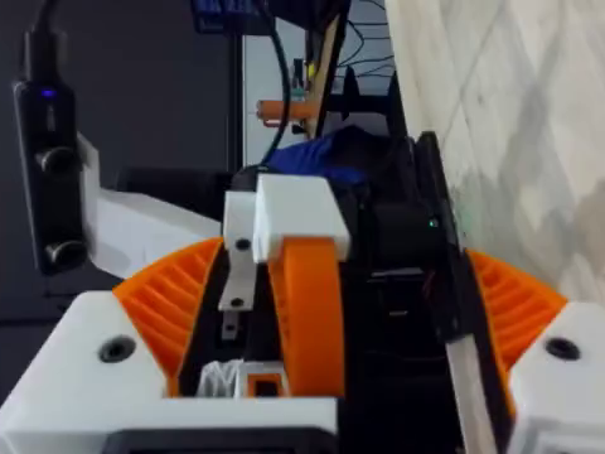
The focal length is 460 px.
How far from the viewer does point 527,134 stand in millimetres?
290

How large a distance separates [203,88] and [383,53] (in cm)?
82.6

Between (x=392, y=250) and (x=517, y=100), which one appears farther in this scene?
(x=392, y=250)

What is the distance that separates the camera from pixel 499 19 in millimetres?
322

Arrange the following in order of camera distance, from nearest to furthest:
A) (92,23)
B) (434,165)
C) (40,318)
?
1. (434,165)
2. (40,318)
3. (92,23)

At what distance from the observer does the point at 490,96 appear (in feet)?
1.101

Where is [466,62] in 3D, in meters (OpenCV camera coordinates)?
(0.136, -0.137, 0.373)

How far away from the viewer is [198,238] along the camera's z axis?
26.6 cm

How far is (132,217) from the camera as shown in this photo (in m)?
0.275

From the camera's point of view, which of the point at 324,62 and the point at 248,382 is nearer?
the point at 248,382

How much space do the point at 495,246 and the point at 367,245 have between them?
0.331ft

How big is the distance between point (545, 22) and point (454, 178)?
0.155m

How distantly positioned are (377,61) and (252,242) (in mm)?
2038

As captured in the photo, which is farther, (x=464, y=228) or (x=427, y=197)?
(x=427, y=197)

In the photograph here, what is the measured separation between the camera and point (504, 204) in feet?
1.048

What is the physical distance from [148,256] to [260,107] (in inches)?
66.38

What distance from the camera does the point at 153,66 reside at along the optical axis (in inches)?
78.42

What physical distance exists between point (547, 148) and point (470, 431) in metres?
0.246

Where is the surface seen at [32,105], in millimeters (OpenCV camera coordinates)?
(-147, -66, 258)

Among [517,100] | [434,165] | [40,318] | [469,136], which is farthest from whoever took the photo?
[40,318]

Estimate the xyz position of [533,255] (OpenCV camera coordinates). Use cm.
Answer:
(14.7, 1.8, 28.5)

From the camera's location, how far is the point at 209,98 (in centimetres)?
201.5

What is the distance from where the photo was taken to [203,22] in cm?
173.2
